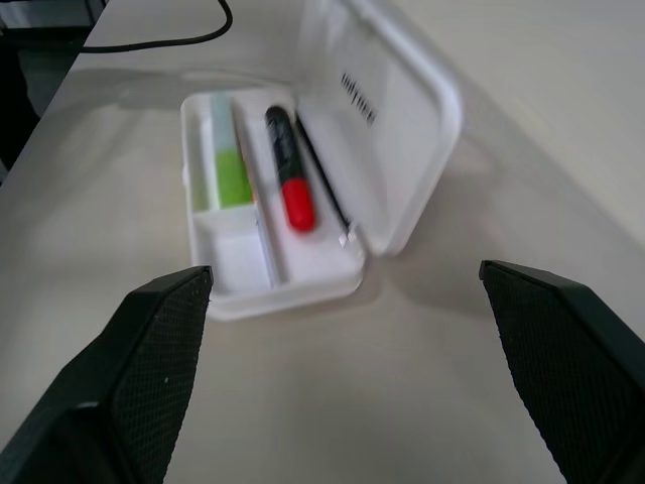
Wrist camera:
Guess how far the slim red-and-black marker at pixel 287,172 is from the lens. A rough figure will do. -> about 25 centimetres
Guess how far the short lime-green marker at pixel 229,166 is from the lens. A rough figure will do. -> about 25 centimetres
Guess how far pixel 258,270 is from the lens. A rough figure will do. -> about 22 centimetres
